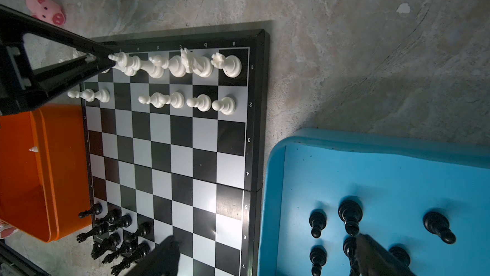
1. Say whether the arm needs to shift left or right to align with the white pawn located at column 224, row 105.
left
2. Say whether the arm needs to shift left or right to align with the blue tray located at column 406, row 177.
right
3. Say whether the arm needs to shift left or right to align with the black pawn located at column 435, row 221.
right
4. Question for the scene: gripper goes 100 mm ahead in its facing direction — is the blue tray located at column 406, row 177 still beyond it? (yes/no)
no
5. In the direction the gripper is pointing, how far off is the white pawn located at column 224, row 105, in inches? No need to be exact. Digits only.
4
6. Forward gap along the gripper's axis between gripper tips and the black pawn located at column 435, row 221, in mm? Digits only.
37
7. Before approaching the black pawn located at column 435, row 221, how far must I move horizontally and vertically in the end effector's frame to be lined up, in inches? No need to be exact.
5 right; 1 down
